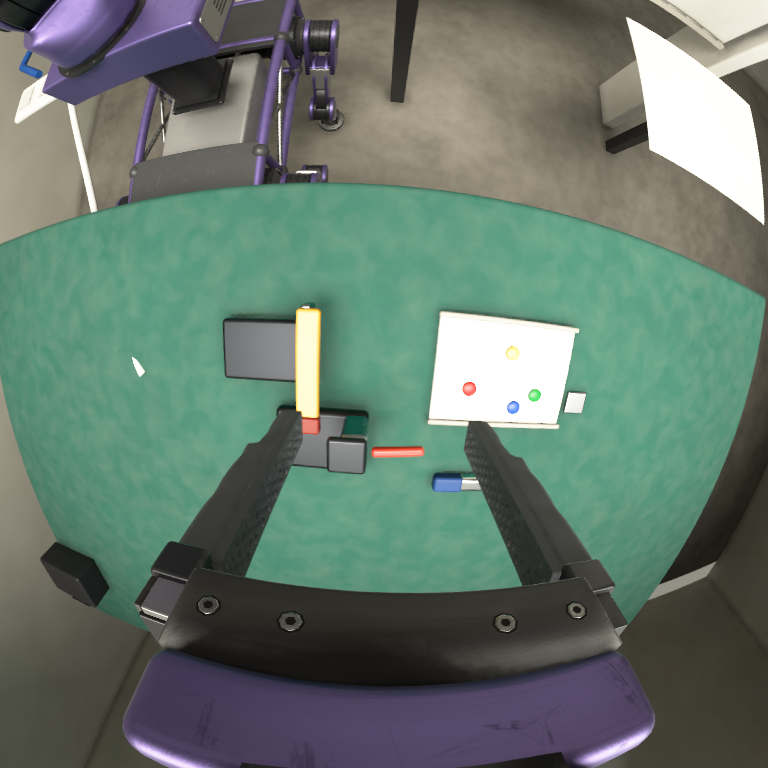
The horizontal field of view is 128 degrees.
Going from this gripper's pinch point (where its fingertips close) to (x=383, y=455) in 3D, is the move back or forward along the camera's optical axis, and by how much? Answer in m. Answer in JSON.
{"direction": "forward", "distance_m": 0.216}

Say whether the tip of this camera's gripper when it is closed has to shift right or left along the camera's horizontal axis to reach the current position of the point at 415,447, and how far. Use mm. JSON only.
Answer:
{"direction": "right", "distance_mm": 35}

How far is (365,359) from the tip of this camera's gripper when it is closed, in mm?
333

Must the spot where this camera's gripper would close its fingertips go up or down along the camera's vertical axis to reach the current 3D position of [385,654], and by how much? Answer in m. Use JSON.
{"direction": "down", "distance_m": 0.019}

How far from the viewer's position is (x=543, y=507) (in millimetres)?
96

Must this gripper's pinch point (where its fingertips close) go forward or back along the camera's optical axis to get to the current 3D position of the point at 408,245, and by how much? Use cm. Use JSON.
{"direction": "forward", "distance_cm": 27.8}

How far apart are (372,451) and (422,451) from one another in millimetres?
57

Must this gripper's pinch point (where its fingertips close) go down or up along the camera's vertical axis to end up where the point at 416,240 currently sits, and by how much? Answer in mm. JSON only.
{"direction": "up", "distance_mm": 220}

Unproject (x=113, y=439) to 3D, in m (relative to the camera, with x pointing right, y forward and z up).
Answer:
(-0.543, 0.534, -0.111)

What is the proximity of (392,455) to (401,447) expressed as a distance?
0.045 feet

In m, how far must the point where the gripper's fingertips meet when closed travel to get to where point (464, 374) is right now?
0.35

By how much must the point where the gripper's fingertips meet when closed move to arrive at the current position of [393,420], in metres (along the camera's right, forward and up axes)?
(0.014, 0.356, -0.033)

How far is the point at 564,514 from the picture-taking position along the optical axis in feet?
1.94

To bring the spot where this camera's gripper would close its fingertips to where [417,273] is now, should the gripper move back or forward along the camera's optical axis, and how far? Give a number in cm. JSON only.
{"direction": "forward", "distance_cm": 29.0}

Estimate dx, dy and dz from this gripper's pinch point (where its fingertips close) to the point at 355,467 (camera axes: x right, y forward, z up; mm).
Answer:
(-36, 256, -82)

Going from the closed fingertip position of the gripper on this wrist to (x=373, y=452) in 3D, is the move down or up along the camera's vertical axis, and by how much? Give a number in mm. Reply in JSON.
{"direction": "down", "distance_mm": 54}

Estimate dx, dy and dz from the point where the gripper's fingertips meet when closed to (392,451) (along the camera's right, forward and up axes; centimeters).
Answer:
(0.9, 21.5, -5.3)

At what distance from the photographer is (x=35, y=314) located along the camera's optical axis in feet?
1.48

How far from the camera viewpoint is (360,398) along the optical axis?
0.51m
